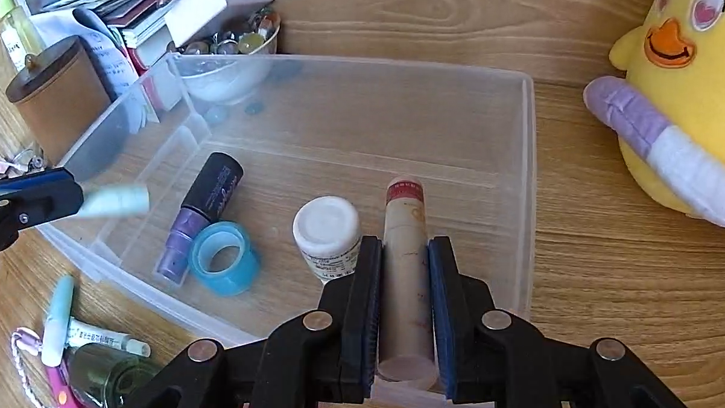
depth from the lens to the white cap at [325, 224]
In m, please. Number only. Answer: 0.152
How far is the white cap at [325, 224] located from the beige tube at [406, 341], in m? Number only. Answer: 0.075
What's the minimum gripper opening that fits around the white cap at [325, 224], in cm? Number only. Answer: 2.9
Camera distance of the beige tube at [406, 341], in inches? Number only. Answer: 3.4
